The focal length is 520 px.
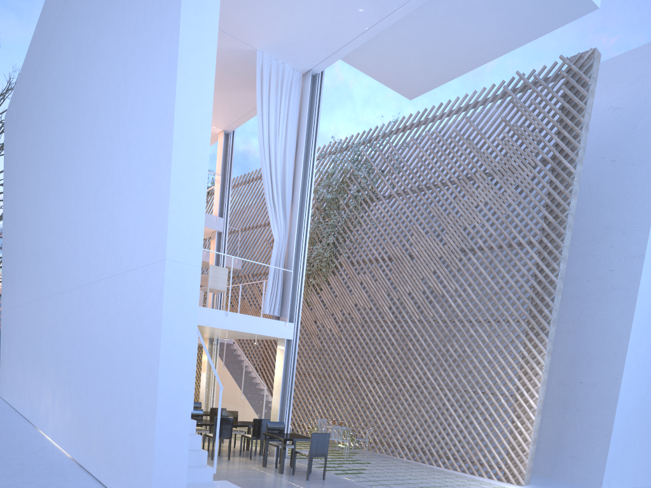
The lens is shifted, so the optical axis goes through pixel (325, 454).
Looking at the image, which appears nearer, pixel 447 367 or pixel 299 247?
pixel 299 247

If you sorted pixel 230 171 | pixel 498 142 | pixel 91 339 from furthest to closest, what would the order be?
pixel 230 171 > pixel 498 142 > pixel 91 339

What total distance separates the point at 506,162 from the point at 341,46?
2011 millimetres

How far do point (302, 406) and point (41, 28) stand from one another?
205 inches

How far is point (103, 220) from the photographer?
11.7 ft

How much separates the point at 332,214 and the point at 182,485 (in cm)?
573

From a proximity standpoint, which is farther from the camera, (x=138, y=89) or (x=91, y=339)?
(x=91, y=339)

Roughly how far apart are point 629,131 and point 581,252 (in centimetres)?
123

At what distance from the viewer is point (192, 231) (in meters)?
2.68

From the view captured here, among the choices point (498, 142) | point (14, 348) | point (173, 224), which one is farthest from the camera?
point (14, 348)

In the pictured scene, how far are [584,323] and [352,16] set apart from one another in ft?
12.4

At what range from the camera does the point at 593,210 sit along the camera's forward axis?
19.0 ft

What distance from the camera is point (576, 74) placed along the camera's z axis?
4.99 metres

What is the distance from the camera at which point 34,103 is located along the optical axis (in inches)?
232

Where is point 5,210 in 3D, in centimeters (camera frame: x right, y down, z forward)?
(-495, -377, 809)

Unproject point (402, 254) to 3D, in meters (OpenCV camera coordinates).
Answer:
(0.94, -2.46, 6.44)

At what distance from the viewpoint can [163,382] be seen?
273 cm

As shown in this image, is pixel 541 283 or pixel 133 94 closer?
pixel 133 94

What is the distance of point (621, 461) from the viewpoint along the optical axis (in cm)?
590

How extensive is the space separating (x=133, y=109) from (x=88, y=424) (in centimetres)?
208

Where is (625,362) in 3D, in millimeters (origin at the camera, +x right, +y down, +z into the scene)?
(3185, -973, 5546)

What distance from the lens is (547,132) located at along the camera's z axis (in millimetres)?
5179

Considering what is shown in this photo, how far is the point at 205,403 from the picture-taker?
6958mm
